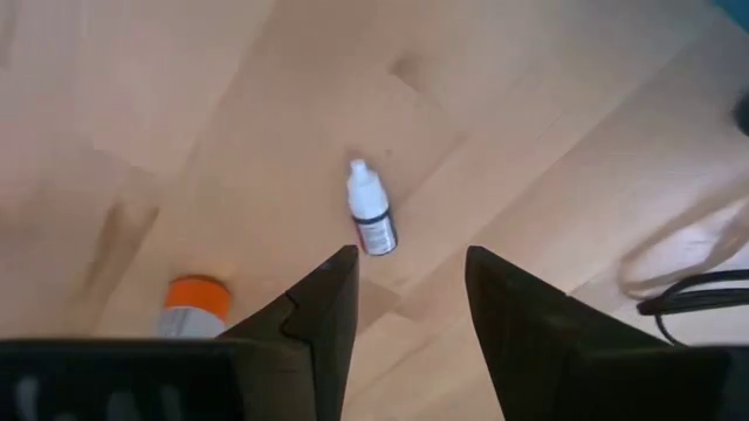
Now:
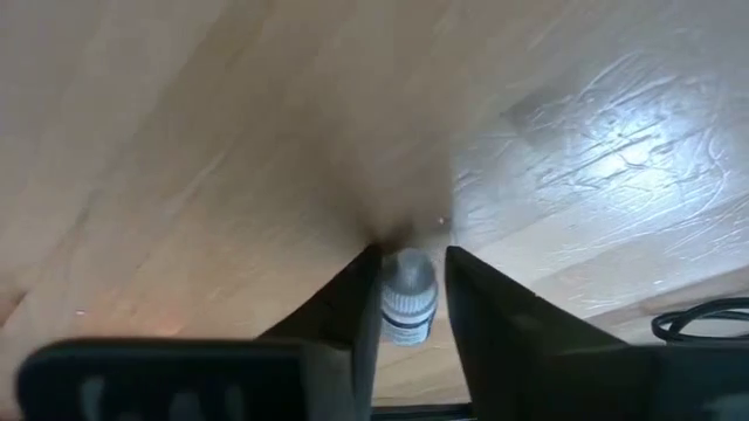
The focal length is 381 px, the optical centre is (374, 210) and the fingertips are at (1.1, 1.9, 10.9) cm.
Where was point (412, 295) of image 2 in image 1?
[363, 186]
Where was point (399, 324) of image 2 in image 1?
[362, 220]
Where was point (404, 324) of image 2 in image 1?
[366, 220]
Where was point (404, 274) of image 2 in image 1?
[355, 171]
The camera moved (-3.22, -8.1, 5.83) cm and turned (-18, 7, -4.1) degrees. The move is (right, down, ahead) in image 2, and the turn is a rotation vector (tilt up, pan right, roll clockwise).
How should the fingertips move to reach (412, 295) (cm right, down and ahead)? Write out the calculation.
Match in image 1: (363, 186)
Lens distortion: small
Corrected for the turn = (363, 186) rotated by (18, -7, 4.1) degrees = (320, 55)
Parallax in y = 55 - 295 = -240 px
Pixels from centre = 55 - 210 = -155 px
Depth = (focal length * move down - pixels from centre * move ahead) / parallax = (381 * (-8.1) - (-155) * 5.83) / (-240) = (-3086.1 - (-903.65)) / (-240) = -2182.45 / (-240) = 9.1 cm
Right of the camera = (x - centre x) * depth / focal length = (412 - 374) * 9.1 / 381 = 0.9 cm
Down from the camera = (y - centre y) * depth / focal length = (295 - 210) * 9.1 / 381 = 2.0 cm
Offset = (right, down, depth) - fingertips = (0.9, 2.0, 9.1) - (1.1, 1.9, 10.9) = (-0.2, 0.1, -1.8) cm
Is that point where the fingertips would close? yes
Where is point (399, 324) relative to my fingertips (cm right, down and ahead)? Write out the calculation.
Match in image 1: (362, 220)
Lens distortion: small
Corrected for the turn = (362, 220) rotated by (18, -7, 4.1) degrees = (317, 94)
Parallax in y = 94 - 324 = -230 px
Pixels from centre = 94 - 210 = -116 px
Depth = (focal length * move down - pixels from centre * move ahead) / parallax = (381 * (-8.1) - (-116) * 5.83) / (-230) = (-3086.1 - (-676.28)) / (-230) = -2409.82 / (-230) = 10.5 cm
Right of the camera = (x - centre x) * depth / focal length = (399 - 374) * 10.5 / 381 = 0.7 cm
Down from the camera = (y - centre y) * depth / focal length = (324 - 210) * 10.5 / 381 = 3.1 cm
Offset = (right, down, depth) - fingertips = (0.7, 3.1, 10.5) - (1.1, 1.9, 10.9) = (-0.4, 1.2, -0.4) cm
Is that point where the fingertips would close? maybe
